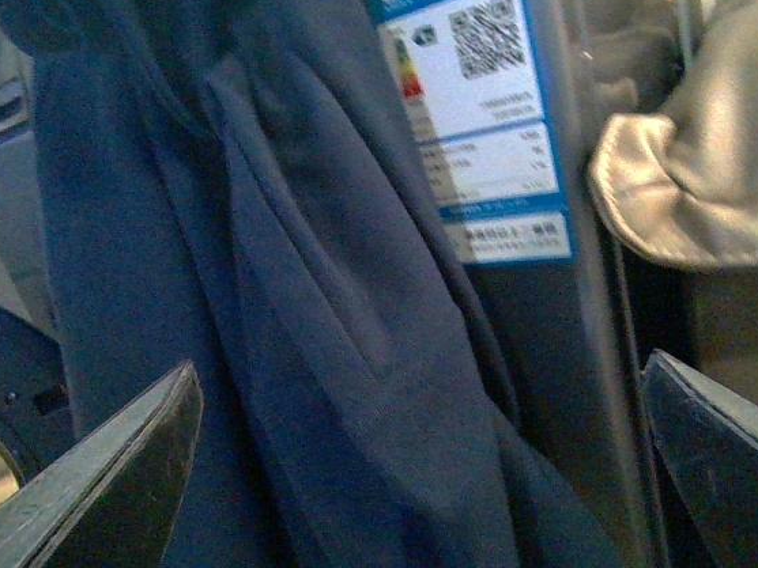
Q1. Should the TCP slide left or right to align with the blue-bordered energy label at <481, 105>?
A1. right

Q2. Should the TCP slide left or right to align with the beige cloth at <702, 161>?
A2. right

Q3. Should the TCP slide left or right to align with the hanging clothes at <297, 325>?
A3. left

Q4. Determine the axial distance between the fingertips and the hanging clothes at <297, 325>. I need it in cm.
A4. about 4.9 centimetres

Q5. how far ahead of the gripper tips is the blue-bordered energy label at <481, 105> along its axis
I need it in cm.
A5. about 14.7 centimetres

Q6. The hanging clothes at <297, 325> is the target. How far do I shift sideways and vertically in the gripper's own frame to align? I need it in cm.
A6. left 2.7 centimetres and down 2.8 centimetres

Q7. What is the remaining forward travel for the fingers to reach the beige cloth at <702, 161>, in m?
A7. about 0.113 metres

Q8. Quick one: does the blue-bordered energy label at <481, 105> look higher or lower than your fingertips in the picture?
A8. higher

